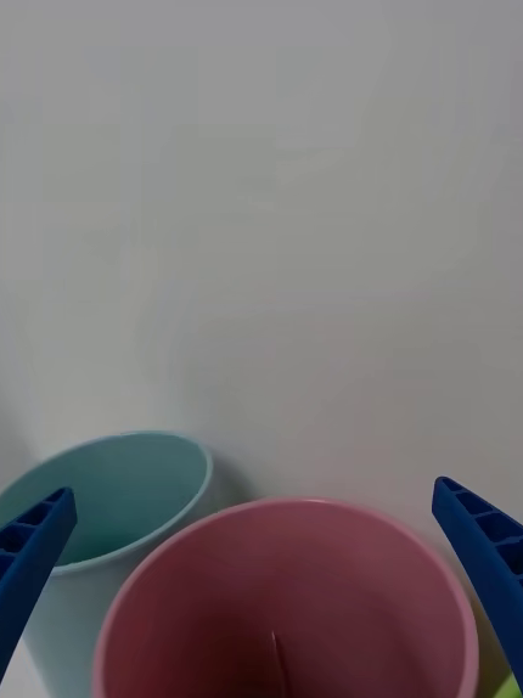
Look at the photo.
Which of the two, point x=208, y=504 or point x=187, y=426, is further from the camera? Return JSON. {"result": "point x=187, y=426"}
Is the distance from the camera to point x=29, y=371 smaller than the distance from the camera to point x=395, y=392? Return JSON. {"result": false}
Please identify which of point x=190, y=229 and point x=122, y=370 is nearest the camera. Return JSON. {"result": "point x=190, y=229"}
